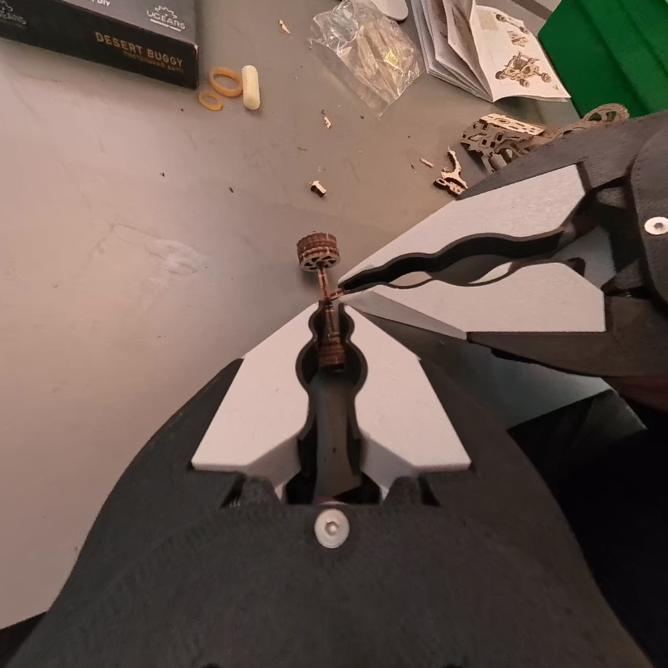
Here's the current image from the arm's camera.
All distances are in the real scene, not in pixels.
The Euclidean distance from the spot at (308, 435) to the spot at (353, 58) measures twelve inches.
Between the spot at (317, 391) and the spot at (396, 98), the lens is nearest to the spot at (317, 391).
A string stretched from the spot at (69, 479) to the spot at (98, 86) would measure seven inches.
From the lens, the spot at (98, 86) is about six inches away.
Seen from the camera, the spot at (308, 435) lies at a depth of three inches.
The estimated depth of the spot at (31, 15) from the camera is five inches.
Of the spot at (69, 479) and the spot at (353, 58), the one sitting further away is the spot at (353, 58).
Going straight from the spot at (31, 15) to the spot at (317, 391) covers nine inches.
